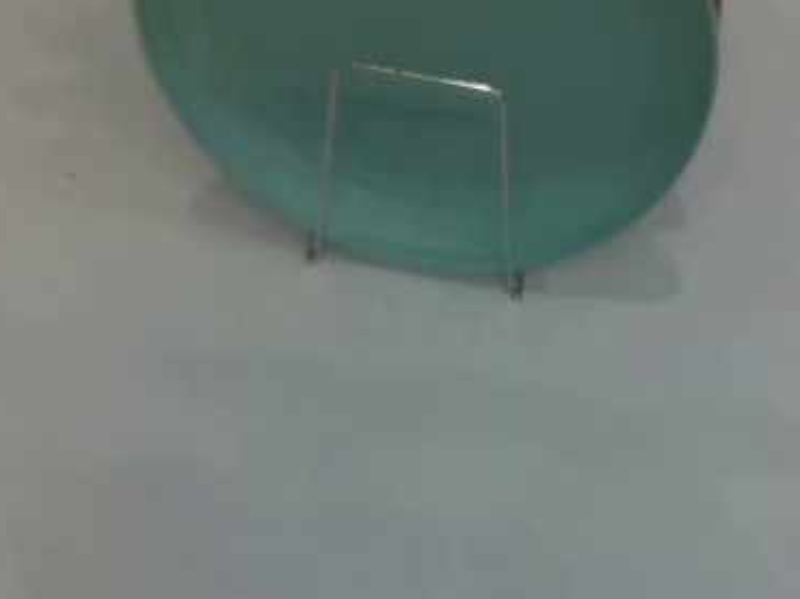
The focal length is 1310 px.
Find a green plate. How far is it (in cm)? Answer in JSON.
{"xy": [589, 27], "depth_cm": 46.0}
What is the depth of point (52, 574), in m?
0.453
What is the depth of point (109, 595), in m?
0.450
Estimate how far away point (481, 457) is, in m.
0.487
